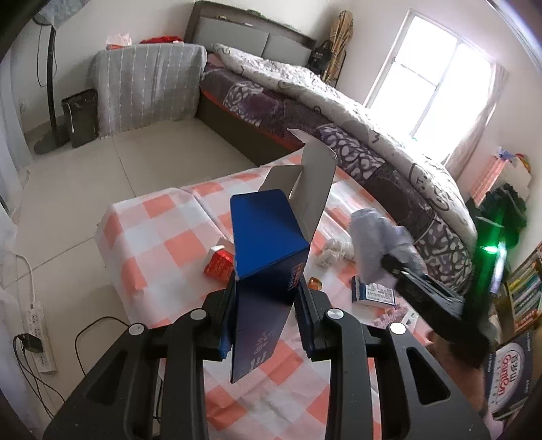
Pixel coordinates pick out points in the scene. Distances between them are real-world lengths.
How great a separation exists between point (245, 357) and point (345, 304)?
300mm

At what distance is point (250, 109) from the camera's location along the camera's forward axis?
888 mm

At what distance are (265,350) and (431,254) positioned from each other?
0.70m

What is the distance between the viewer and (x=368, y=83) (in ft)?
6.63

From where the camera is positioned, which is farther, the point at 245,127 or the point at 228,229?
the point at 245,127

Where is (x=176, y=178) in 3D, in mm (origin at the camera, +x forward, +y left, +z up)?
(829, 392, 201)

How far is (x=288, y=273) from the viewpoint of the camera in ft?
0.28

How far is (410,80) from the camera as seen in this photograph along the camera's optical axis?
5.473 ft

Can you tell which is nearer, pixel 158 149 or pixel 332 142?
pixel 332 142

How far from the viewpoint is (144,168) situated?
80.7 cm

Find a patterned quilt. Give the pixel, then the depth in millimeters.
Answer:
(339,112), 754 millimeters

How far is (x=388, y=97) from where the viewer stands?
2.01 metres

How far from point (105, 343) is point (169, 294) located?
359 mm

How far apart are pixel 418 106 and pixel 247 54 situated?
2.12 meters

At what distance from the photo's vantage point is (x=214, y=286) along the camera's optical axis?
30.1 centimetres

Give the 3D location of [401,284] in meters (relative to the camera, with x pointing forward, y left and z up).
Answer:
(0.156, -0.122, -0.054)

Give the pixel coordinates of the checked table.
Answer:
(159, 223)

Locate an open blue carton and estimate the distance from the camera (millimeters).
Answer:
(268, 244), 79 millimeters

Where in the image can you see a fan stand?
(51,102)

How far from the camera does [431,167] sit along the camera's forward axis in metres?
1.03

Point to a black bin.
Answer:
(81, 117)
